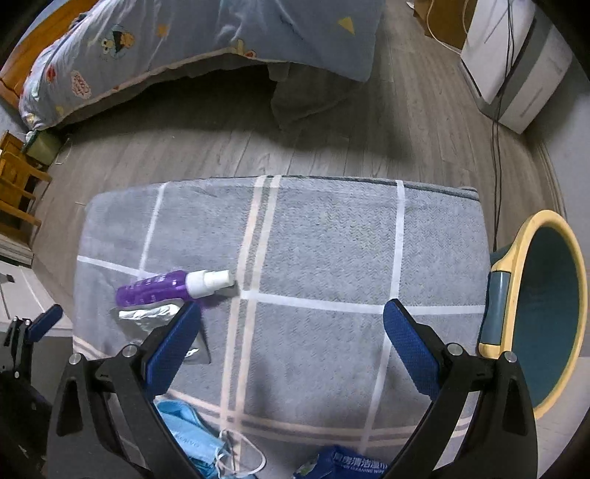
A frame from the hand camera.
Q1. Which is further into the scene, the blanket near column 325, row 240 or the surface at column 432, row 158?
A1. The surface at column 432, row 158, by depth.

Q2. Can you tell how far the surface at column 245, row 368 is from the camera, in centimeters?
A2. About 17.0 cm.

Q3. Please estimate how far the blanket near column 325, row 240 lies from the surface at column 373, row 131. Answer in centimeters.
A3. Straight line: 43.2 cm.

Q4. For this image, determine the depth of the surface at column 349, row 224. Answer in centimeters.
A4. It's roughly 18.9 cm from the lens.

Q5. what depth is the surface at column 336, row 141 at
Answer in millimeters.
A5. Roughly 482 mm.

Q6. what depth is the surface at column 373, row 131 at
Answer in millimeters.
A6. 481 mm from the camera.

